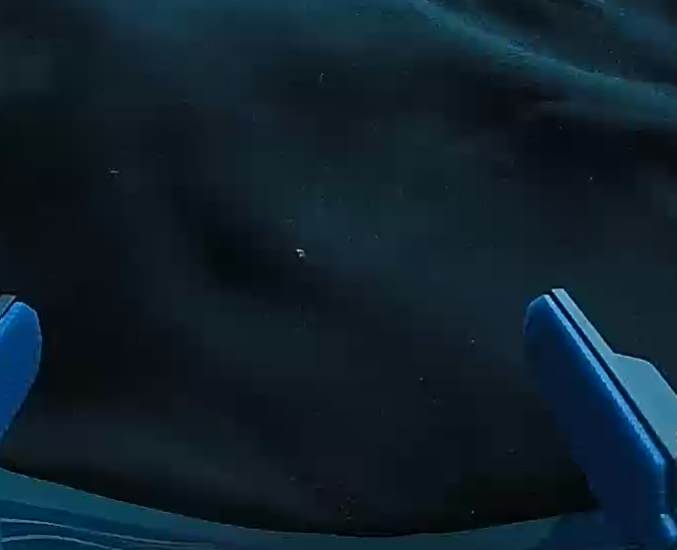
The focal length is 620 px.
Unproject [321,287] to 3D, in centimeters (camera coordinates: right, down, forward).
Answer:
(-0.4, 0.3, 15.0)

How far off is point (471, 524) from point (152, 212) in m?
0.115

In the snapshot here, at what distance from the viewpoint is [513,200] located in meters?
0.170

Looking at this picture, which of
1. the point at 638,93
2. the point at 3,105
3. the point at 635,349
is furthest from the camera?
the point at 638,93

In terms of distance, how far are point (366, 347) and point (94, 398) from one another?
66 millimetres

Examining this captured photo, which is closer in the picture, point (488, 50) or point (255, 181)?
point (255, 181)

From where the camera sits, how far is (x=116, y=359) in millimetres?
139

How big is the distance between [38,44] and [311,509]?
14.0cm

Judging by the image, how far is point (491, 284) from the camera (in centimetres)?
16.1

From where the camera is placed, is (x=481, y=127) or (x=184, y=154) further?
(x=481, y=127)

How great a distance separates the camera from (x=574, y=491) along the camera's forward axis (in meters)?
0.159

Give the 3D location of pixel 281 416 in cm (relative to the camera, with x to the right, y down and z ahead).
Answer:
(-1.3, 3.4, 14.3)

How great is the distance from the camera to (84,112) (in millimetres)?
145

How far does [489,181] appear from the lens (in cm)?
17.0

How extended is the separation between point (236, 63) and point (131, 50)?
2.9 centimetres

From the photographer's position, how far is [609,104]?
193 millimetres

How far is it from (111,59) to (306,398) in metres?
0.100

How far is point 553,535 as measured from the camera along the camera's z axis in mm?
170

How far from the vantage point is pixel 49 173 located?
142 mm

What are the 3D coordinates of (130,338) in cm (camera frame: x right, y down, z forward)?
(-4.8, 1.6, 14.0)

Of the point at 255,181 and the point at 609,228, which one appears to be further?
the point at 609,228

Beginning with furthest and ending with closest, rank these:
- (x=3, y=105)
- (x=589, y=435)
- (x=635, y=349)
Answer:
(x=635, y=349), (x=3, y=105), (x=589, y=435)

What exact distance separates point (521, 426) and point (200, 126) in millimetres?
113
